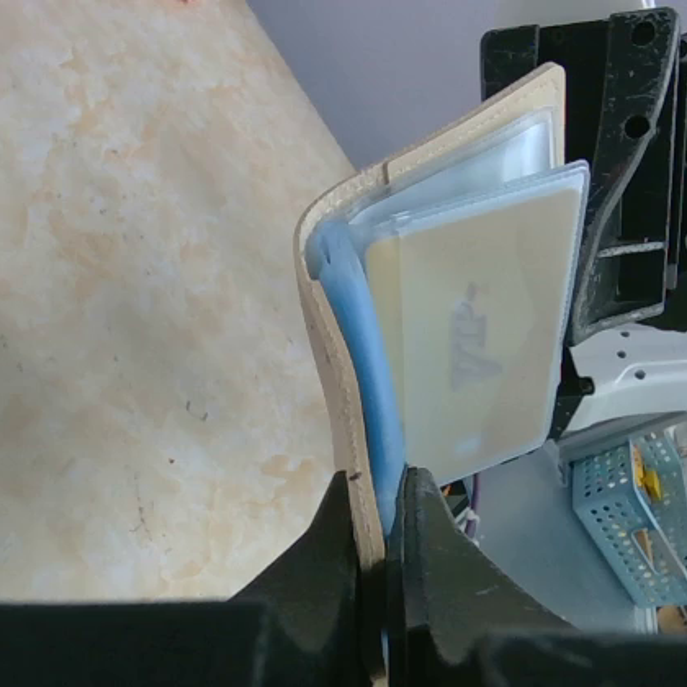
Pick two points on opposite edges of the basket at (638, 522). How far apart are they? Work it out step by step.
True span ≈ 21.6 cm
Edges: (619, 445), (650, 605)
Span in pixels = √((650 - 619)² + (605 - 445)²) = 163 px
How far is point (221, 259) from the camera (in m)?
0.476
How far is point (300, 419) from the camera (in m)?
0.482
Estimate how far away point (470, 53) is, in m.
0.690
